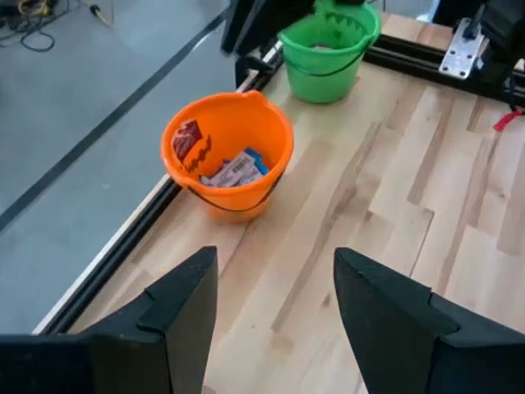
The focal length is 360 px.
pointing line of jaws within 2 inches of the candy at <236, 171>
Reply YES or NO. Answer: NO
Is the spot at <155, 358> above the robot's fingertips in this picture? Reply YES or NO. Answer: NO.
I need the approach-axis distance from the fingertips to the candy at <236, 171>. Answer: Ignoring sideways offset, the candy at <236, 171> is ahead of the fingertips along the gripper's pointing direction by 16.2 inches.
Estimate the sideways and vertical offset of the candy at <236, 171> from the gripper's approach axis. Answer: The in-plane displacement from the gripper axis to the candy at <236, 171> amounts to 0.9 inches left and 3.3 inches down.
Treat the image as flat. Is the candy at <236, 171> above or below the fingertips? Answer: In the image, the candy at <236, 171> is above the fingertips.
